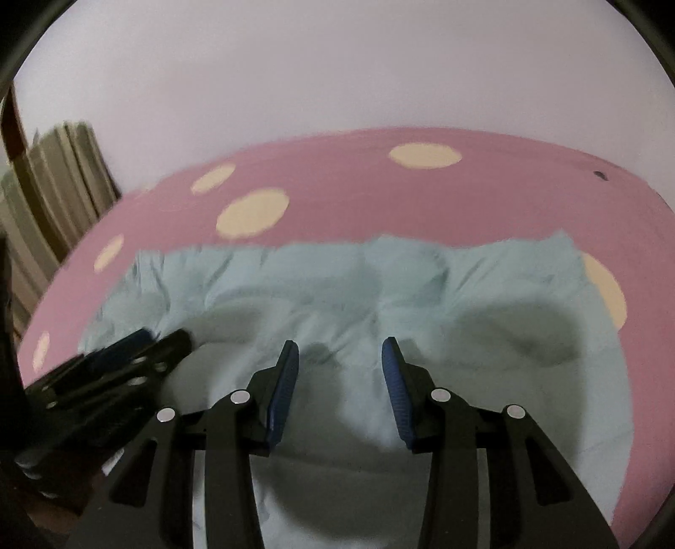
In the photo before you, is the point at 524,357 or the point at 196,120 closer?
the point at 524,357

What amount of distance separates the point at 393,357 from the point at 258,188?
0.30 m

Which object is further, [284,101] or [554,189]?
[284,101]

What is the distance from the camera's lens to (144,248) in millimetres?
300

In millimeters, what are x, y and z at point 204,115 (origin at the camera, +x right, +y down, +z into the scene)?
(-331, -400, 445)

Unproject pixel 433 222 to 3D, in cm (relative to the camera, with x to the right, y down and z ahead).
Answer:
(7.9, -5.5, 21.5)

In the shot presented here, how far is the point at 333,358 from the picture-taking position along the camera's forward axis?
0.14 m

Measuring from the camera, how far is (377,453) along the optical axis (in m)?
0.10

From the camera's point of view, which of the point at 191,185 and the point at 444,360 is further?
the point at 191,185

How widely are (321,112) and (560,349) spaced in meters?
0.52

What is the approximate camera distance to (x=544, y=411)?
0.09 metres

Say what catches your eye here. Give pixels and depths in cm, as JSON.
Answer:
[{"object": "garment", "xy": [485, 287], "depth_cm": 14.0}, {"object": "bedsheet", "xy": [338, 178], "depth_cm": 29.5}]

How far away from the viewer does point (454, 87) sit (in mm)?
329

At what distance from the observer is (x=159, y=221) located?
348mm

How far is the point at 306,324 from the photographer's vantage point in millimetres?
153

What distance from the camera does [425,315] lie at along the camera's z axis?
0.15m

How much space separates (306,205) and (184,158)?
54.5 cm

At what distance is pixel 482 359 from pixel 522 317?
0.119 feet
